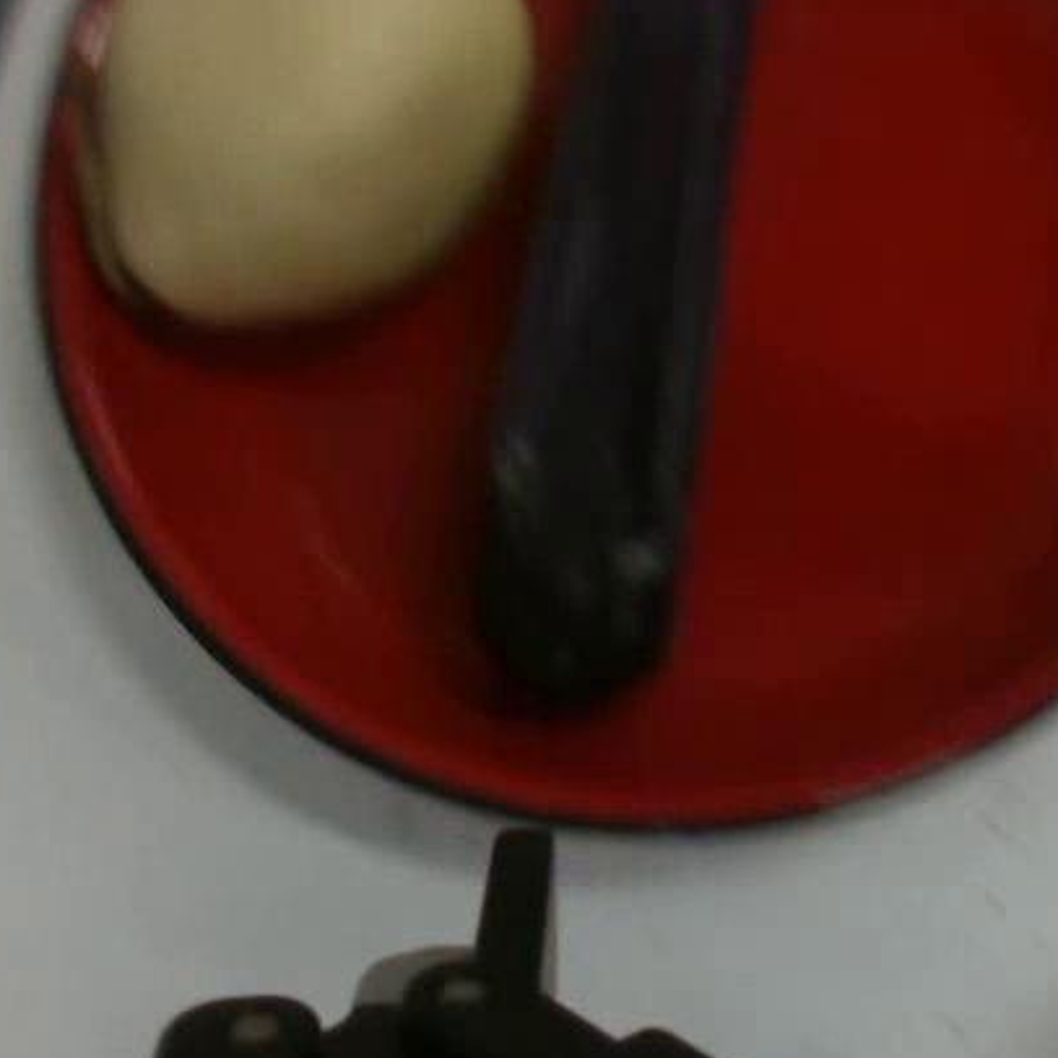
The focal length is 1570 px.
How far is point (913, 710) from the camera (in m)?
0.287
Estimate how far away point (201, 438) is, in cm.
31.7
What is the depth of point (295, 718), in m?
0.290
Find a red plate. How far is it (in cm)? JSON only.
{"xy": [1033, 217], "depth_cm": 31.9}
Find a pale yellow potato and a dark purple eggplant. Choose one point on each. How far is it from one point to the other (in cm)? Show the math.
Pale yellow potato: pixel (305, 128), depth: about 27.8 cm
Dark purple eggplant: pixel (606, 388), depth: about 29.0 cm
Difference across the image: about 6.8 cm
Depth difference = 29.0 - 27.8 = 1.2 cm
Straight-line distance = sqrt(difference across the image^2 + depth difference^2) = sqrt(6.8^2 + 1.2^2) = 6.9 cm
